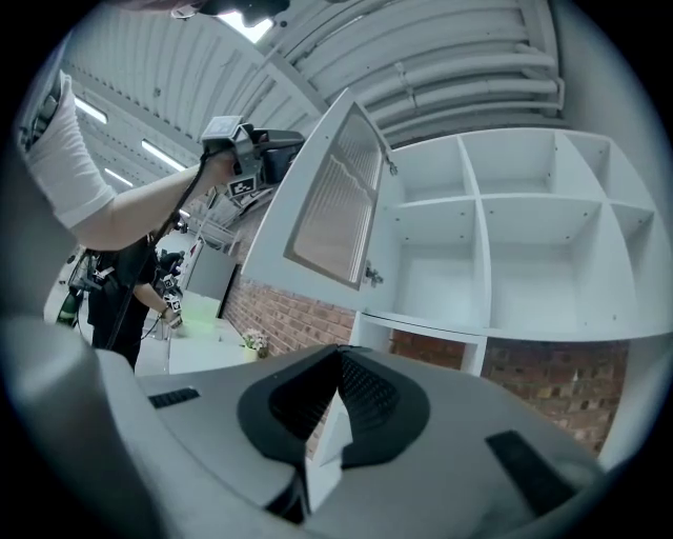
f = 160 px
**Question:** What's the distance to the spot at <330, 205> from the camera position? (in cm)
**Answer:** 31 centimeters.

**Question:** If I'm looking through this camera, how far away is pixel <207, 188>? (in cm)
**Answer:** 23 centimeters.

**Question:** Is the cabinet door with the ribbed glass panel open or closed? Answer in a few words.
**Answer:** It is open.

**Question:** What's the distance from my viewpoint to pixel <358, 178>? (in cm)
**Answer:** 38 centimeters.

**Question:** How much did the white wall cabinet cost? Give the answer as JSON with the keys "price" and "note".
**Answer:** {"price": null, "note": "The price can't be told from the photo."}

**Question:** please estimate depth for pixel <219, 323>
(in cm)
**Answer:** 140 centimeters.

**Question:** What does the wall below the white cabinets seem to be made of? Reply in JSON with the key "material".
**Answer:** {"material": "brick"}

